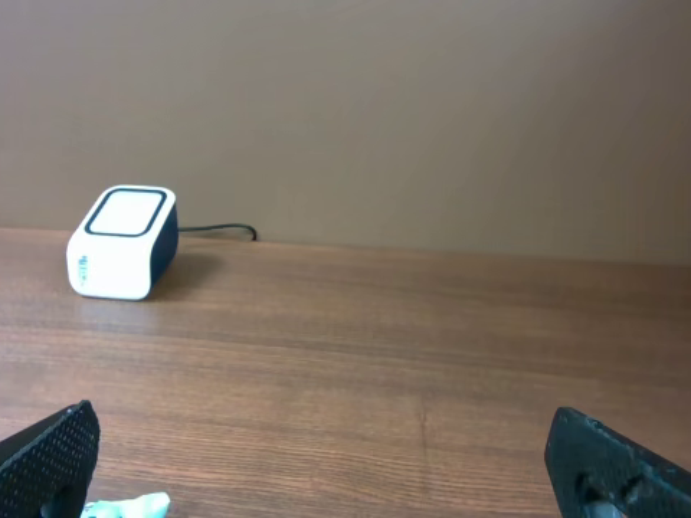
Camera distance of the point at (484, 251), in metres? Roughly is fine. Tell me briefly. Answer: 0.65 meters, roughly.
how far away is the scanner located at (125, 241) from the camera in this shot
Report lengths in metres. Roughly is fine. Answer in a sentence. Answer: It's about 0.47 meters away.
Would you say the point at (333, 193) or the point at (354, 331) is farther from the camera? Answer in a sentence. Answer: The point at (333, 193) sits farther back.
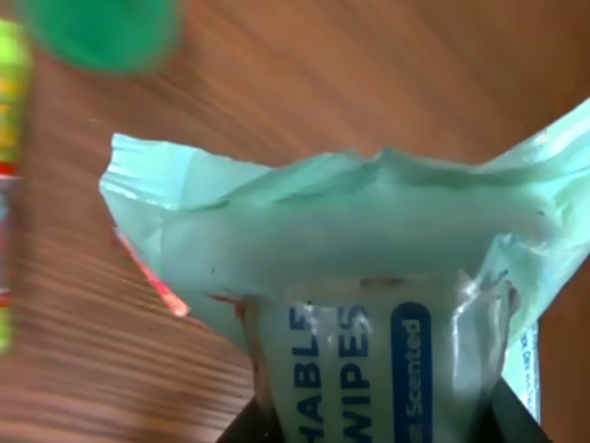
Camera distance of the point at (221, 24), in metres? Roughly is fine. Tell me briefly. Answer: 0.38 meters, roughly.
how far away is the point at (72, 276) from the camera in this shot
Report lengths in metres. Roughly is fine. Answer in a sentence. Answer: It's about 0.38 meters away.
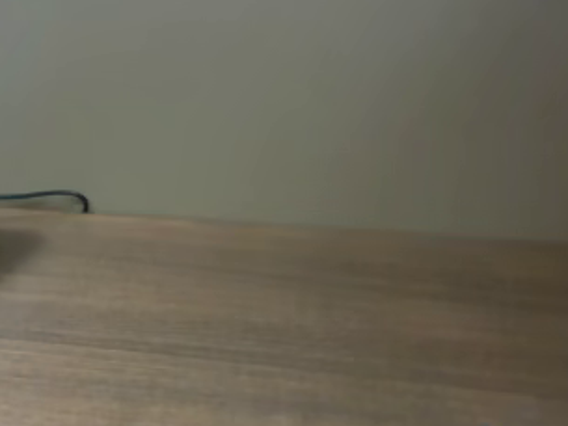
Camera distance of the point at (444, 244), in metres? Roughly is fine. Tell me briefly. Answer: 0.66 meters, roughly.
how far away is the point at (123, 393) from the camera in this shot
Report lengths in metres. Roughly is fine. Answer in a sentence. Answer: It's about 0.37 meters away.
